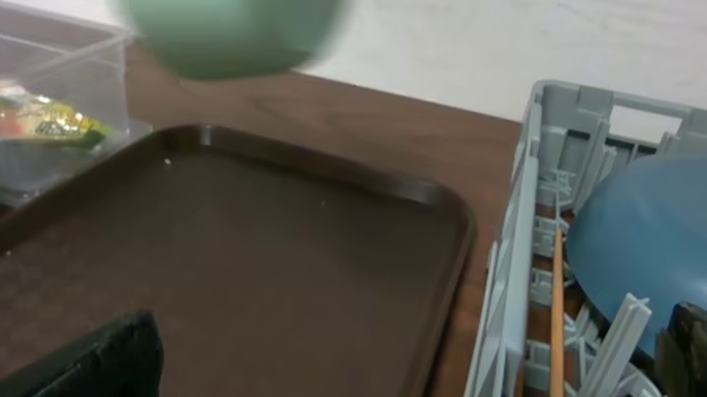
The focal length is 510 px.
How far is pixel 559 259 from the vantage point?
33.7 cm

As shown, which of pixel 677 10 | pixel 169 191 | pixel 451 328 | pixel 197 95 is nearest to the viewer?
pixel 451 328

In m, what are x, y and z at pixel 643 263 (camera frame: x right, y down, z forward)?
(0.148, 0.034, 0.251)

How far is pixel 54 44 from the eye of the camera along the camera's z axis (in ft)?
1.553

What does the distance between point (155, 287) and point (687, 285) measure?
0.304m

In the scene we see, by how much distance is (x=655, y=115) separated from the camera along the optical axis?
1.507ft

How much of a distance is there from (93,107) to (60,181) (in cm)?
6.4

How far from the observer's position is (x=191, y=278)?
13.71 inches

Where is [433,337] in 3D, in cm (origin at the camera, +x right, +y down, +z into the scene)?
(4.9, 8.4, 31.3)

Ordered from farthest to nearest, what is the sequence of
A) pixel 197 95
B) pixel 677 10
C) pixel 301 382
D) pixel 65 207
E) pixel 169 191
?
pixel 197 95 → pixel 677 10 → pixel 169 191 → pixel 65 207 → pixel 301 382

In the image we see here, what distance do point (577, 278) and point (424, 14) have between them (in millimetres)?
393

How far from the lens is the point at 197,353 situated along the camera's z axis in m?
0.300

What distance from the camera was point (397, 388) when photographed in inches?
11.30

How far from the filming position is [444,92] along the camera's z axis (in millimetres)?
615

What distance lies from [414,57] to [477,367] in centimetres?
43.8

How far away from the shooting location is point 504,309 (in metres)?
0.202

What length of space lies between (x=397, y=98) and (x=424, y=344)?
1.250 feet

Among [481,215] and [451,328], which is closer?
[451,328]

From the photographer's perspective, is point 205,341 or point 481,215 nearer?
point 205,341

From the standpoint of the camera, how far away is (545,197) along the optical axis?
441 millimetres

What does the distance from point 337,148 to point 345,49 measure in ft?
0.611

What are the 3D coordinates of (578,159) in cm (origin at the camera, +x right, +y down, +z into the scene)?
(20.8, -3.5, 45.2)

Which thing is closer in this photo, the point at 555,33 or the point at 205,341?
the point at 205,341
